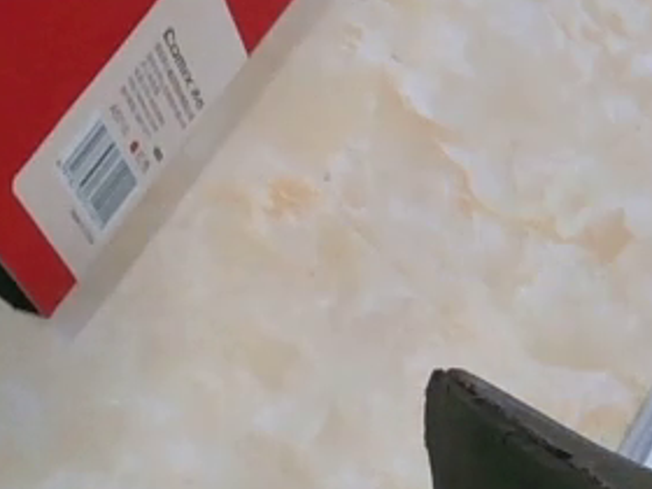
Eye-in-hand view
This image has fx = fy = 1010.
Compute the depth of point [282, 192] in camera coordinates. Point [282, 192] sits about 30.1 cm away.
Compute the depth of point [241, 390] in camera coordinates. Point [241, 390] sits about 28.5 cm away.
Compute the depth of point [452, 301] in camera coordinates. Point [452, 301] sits about 31.9 cm away.
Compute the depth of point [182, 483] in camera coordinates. Point [182, 483] sits about 27.3 cm away.
